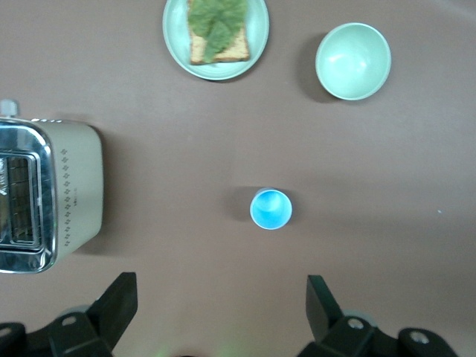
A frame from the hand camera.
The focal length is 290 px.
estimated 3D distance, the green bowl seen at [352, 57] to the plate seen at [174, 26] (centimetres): 35.4
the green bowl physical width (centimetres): 13.7
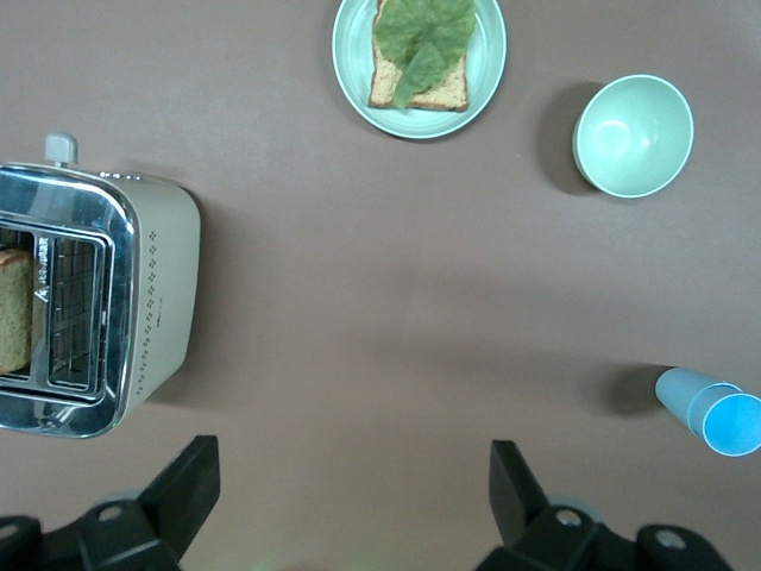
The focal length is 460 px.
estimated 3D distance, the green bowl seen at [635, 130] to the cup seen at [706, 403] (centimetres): 33.7
